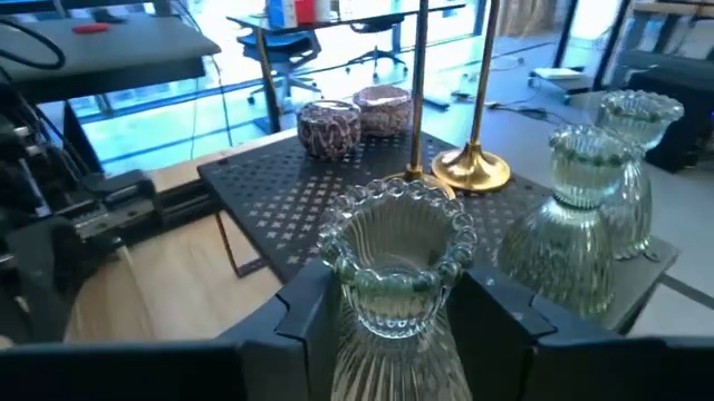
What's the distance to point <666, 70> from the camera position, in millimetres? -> I'd say 2109 mm.
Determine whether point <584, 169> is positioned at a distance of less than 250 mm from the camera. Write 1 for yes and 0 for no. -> 1
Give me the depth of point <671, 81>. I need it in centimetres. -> About 202.8 cm from the camera.
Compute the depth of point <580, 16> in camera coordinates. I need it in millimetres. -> Roughly 3600 mm from the viewpoint.
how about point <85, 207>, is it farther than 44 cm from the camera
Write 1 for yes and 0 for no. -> 0
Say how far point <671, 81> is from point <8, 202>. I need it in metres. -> Close to 2.743 m.
